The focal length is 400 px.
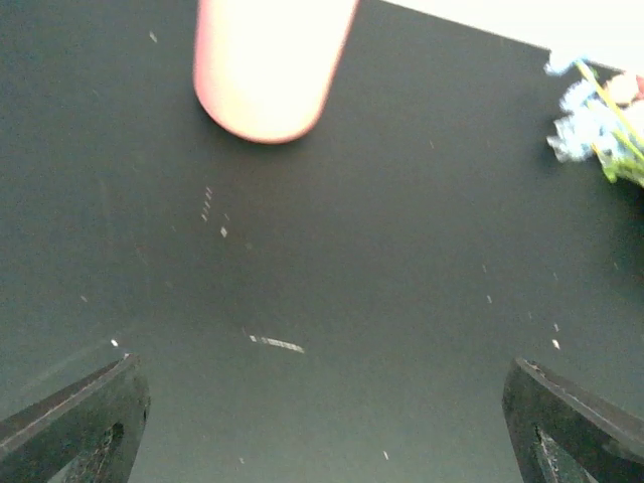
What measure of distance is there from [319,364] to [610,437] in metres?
0.257

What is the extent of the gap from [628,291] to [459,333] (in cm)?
24.4

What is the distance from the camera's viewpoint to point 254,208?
0.343 meters

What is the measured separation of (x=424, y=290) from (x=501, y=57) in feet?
1.369

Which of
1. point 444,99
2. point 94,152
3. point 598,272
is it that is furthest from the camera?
point 444,99

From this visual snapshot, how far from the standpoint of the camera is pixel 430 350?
33.6 cm

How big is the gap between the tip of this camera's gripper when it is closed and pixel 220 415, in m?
0.206

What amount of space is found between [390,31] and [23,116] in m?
0.425

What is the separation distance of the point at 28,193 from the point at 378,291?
0.938ft

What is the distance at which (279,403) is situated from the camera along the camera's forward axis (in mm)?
284

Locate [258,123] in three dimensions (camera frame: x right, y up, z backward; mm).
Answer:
(-57, 106, -345)

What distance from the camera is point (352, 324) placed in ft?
1.069

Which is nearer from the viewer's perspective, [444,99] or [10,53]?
[10,53]

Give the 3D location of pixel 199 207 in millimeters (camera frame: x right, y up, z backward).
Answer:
(-103, 30, -328)

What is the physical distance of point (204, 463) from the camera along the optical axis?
0.836 feet

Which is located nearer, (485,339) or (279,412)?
(279,412)

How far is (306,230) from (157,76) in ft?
0.674

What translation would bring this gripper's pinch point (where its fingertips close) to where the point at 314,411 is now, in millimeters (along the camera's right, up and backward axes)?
(-7, -90, -193)

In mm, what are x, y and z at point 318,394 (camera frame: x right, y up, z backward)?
(-3, -113, -294)

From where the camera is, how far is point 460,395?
0.327 m

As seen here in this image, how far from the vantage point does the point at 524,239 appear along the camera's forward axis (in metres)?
0.425

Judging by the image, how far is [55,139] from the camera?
31.5 centimetres

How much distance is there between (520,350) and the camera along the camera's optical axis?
36.3 cm

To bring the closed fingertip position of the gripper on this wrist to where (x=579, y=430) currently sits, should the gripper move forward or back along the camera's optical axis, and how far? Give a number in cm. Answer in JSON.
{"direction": "back", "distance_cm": 2.9}

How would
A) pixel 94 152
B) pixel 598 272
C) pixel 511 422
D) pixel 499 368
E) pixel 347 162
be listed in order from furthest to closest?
pixel 598 272 > pixel 347 162 > pixel 499 368 > pixel 94 152 > pixel 511 422

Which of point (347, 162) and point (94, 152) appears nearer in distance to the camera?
point (94, 152)

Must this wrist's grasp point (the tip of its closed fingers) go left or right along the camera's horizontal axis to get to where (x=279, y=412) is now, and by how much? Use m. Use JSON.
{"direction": "left", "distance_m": 0.032}
